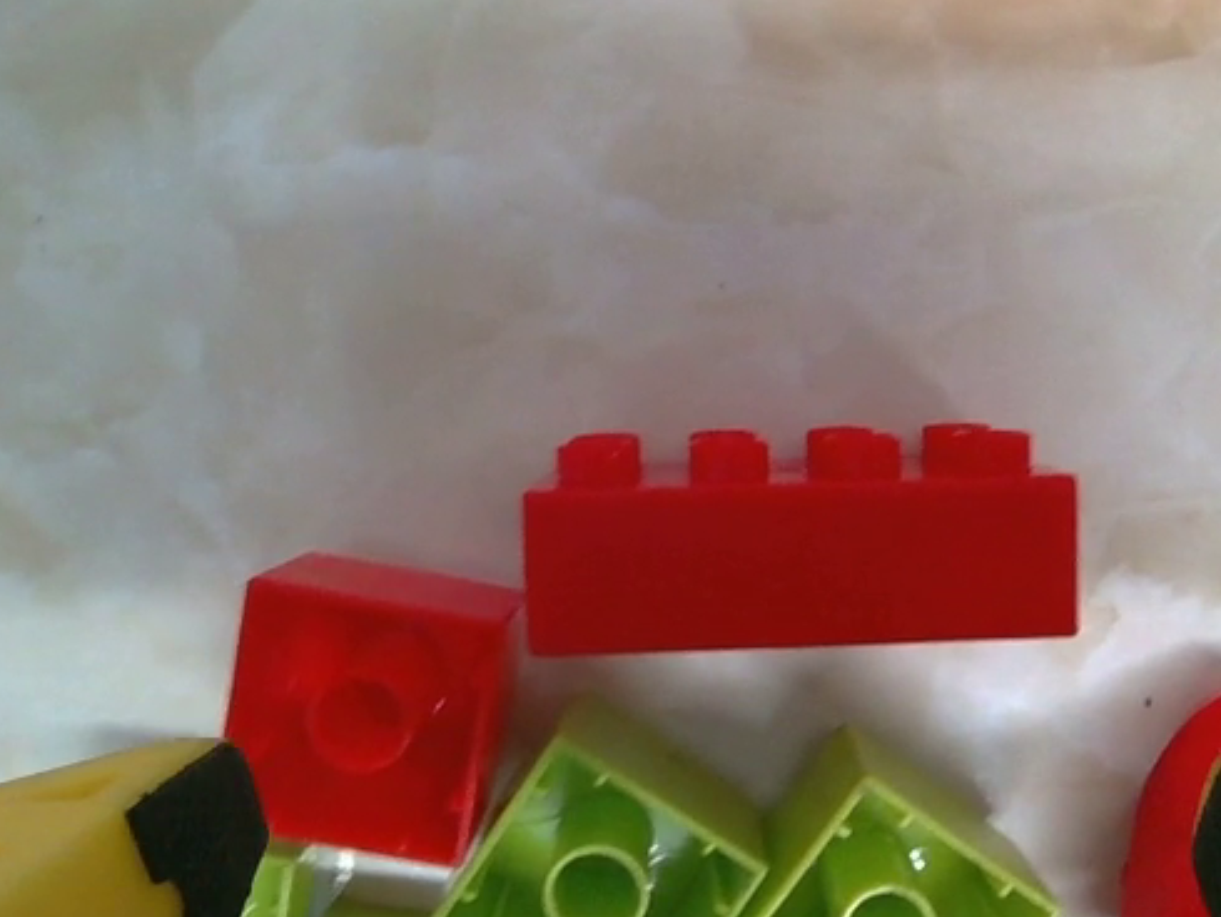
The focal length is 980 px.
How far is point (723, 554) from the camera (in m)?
0.111
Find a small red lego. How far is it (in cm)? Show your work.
Position in the image: (372, 706)
Edges: (343, 847), (391, 567)
Size in the image = sqrt((391 - 343)**2 + (847 - 567)**2) = 284 px
Actual size ~ 3.5 cm
Depth = focal length * actual size / size in the image = 980 * 3.5 / 284 = 12.1 cm
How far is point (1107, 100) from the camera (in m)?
0.140
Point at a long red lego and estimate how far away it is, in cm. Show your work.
Position in the image: (801, 554)
Edges: (525, 547), (1078, 528)
Size in the image = sqrt((1078 - 525)**2 + (547 - 528)**2) = 553 px
Actual size ~ 6.3 cm
Depth = focal length * actual size / size in the image = 980 * 6.3 / 553 = 11.2 cm
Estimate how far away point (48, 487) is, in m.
0.140
